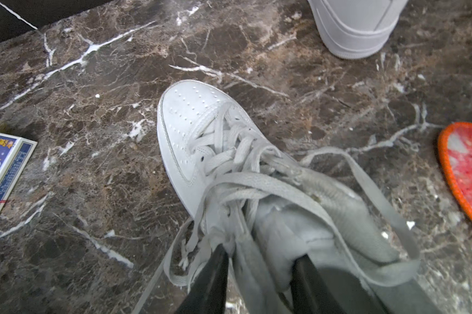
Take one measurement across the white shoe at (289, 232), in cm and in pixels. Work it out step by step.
Real size ≈ 17.1 cm
Edges: (166, 172), (395, 285)
Size in the image = √((395 − 166)² + (285 − 172)²) = 255 px
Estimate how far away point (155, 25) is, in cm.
28.2
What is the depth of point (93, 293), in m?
0.179
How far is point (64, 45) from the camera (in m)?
0.285
